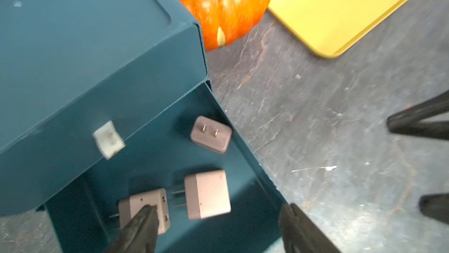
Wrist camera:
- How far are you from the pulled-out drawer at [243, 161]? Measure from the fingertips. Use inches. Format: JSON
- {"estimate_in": 5.7}
